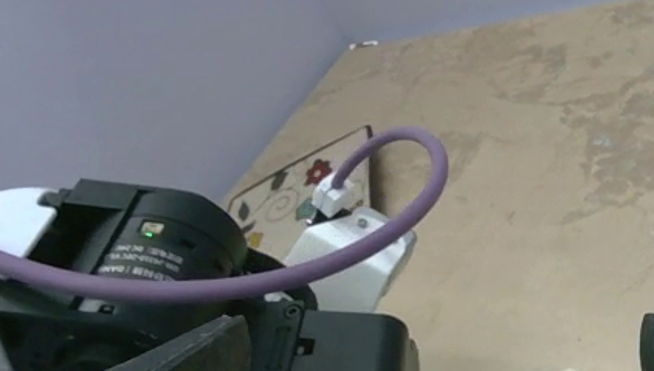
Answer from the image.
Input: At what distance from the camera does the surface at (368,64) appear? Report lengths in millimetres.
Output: Looks like 1007 millimetres.
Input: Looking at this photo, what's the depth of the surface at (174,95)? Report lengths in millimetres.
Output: Estimated at 934 millimetres.
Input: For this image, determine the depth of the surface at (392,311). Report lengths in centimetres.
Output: About 59.6 centimetres from the camera.
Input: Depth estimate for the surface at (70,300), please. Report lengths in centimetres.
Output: It's 24.4 centimetres away.
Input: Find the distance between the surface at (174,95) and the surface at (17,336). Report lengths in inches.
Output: Looks like 28.2 inches.
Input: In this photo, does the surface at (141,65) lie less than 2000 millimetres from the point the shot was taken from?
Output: Yes
